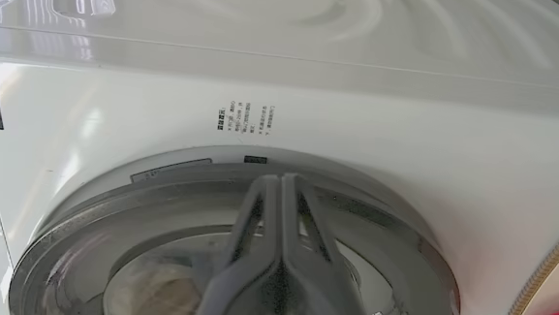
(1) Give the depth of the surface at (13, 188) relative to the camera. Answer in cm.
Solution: About 45.3 cm from the camera.
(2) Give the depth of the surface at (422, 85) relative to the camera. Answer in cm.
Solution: About 43.5 cm from the camera.
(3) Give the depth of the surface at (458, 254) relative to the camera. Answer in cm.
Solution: About 52.5 cm from the camera.
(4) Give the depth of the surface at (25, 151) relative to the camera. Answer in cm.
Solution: About 42.9 cm from the camera.
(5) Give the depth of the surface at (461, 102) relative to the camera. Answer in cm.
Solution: About 42.2 cm from the camera.
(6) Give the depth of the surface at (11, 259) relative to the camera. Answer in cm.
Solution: About 51.0 cm from the camera.
